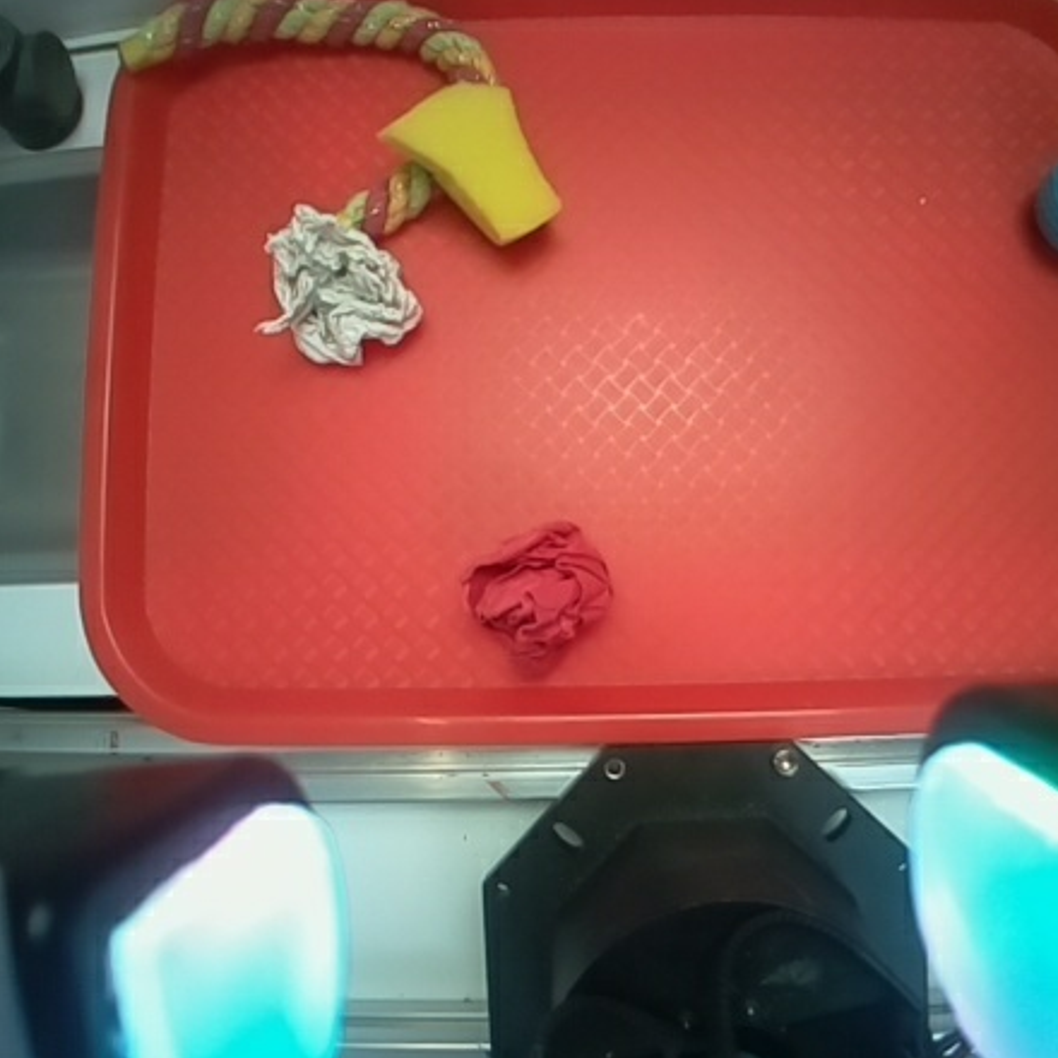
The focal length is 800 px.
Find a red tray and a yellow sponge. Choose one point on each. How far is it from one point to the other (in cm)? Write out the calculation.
Red tray: pixel (866, 539), depth ≈ 29.4 cm
Yellow sponge: pixel (479, 167), depth ≈ 27.0 cm
Difference in the image plane ≈ 19.0 cm
Depth difference = 29.4 - 27.0 = 2.4 cm
Total distance = sqrt(difference in the image plane^2 + depth difference^2) = sqrt(19.0^2 + 2.4^2) = 19.2 cm
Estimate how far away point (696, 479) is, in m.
0.294
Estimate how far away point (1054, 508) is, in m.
0.298
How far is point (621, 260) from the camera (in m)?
0.300
